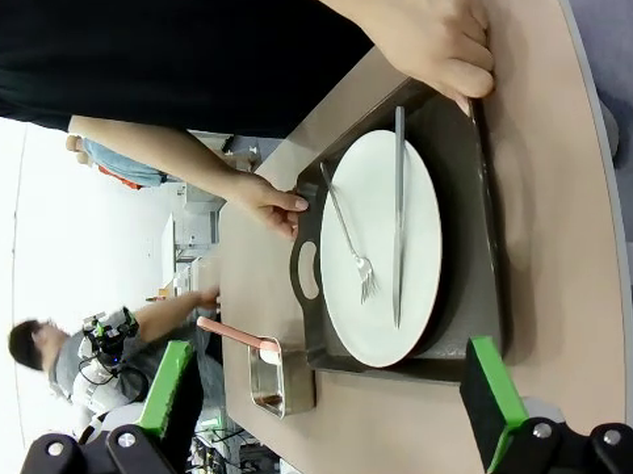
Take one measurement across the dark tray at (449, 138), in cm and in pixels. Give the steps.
True size ≈ 29.6 cm
Edge pixels: (378, 107), (407, 379)
Apparent size = sqrt((407 - 378)^2 + (379 - 107)^2) = 274 px
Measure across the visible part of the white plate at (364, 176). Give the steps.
True size ≈ 25.3 cm
Edge pixels: (381, 130), (381, 366)
Apparent size = 366 - 130 = 236 px
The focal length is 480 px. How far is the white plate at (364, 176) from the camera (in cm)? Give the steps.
Depth = focal length * true size / apparent size = 480 * 25.3 / 236 = 51.5 cm
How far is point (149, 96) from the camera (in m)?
0.619
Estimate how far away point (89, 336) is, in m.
1.130
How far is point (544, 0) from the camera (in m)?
0.331
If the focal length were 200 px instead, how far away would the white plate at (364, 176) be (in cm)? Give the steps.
Depth = focal length * true size / apparent size = 200 * 25.3 / 236 = 21.4 cm
